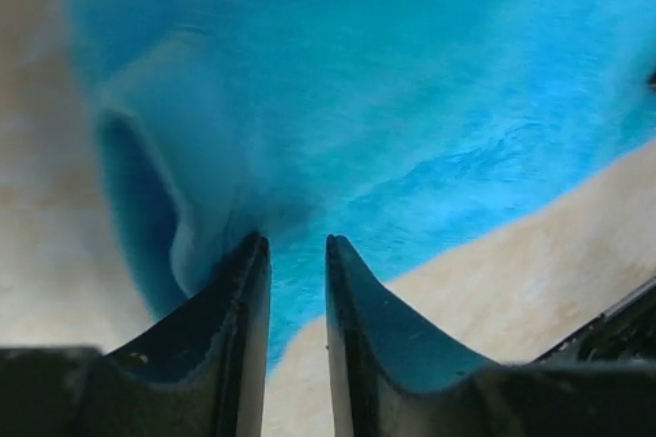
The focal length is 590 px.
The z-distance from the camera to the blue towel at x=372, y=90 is 14 centimeters.
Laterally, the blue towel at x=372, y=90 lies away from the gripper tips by 2 centimeters to the right.
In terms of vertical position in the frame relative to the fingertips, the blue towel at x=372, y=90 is further up.
